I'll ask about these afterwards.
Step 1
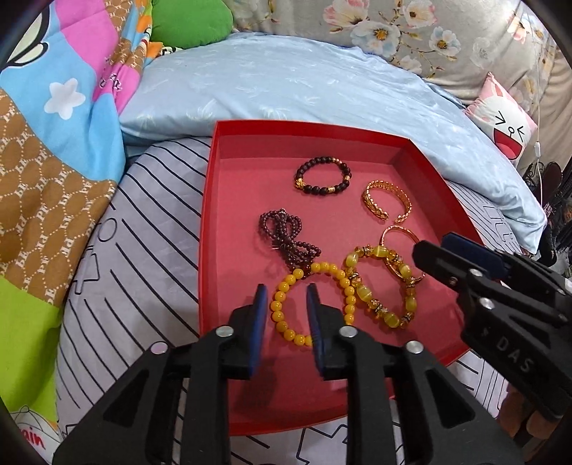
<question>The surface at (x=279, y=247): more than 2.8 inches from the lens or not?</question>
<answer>Yep.</answer>
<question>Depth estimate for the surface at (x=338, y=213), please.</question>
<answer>Looks like 8.0 inches.</answer>
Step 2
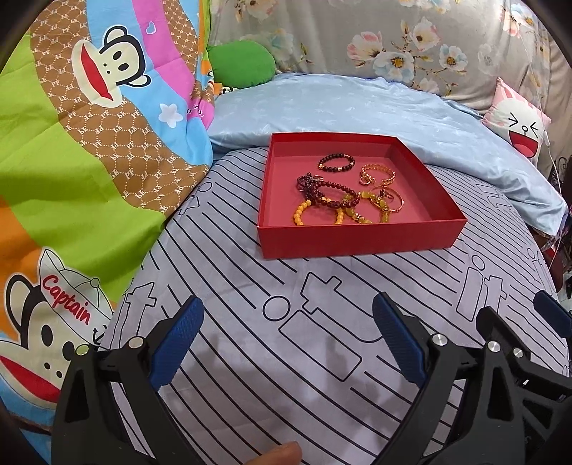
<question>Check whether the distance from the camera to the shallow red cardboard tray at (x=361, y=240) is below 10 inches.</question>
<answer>Yep.</answer>
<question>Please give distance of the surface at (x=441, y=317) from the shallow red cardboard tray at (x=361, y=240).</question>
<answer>It comes to 4.7 inches.</answer>
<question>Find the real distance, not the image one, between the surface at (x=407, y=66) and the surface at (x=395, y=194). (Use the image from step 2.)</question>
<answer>Best guess: 38.8 inches.</answer>
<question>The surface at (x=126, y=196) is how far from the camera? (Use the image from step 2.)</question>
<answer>I'd say 10.2 inches.</answer>
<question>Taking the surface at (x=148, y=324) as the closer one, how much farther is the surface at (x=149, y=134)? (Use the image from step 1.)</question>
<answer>Approximately 3.9 inches.</answer>
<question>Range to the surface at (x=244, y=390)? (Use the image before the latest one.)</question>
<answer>Maybe 4.3 inches.</answer>
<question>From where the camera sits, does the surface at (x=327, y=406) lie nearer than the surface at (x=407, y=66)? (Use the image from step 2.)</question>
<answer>Yep.</answer>
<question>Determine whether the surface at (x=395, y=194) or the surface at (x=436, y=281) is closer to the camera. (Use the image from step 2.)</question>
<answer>That would be the surface at (x=436, y=281).</answer>
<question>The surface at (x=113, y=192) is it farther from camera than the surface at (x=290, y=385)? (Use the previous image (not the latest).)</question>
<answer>Yep.</answer>
